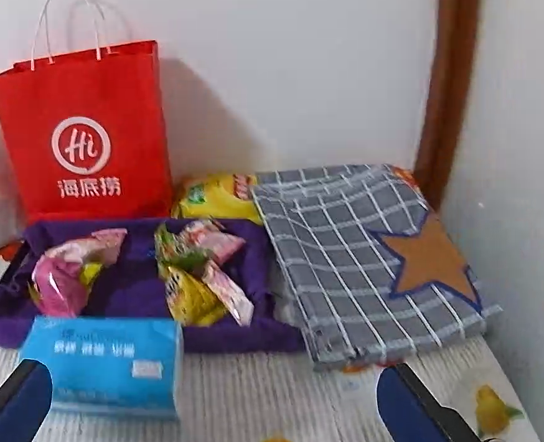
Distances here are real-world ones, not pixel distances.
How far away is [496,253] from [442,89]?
11.24 inches

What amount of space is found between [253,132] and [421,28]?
352mm

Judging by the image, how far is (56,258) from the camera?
38.8 centimetres

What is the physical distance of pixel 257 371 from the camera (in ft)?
1.22

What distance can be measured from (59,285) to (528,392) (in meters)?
0.65

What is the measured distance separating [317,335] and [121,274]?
268mm

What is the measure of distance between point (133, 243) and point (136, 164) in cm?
11.6

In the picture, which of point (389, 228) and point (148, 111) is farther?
point (389, 228)

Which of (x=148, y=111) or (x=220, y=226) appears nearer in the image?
(x=148, y=111)

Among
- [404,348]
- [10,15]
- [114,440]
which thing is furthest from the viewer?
[10,15]

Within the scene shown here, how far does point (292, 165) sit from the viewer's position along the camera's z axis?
0.67m

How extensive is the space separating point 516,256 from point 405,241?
0.615ft

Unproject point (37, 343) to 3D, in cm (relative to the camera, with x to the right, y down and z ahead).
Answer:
(-21.7, 11.3, 29.7)

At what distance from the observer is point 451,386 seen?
0.36 metres

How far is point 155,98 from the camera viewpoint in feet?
1.45

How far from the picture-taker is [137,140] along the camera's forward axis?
1.542ft

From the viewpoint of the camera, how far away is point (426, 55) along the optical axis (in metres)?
0.60

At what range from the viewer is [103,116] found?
1.456 feet

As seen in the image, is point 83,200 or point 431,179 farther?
point 431,179

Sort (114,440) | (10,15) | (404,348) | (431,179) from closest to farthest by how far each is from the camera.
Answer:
1. (114,440)
2. (404,348)
3. (10,15)
4. (431,179)

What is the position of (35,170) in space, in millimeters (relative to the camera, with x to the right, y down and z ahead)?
(-329, -79, 466)

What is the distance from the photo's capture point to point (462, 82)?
57.5cm

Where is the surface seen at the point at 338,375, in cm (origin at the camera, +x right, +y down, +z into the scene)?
(7.3, 15.8, 37.3)
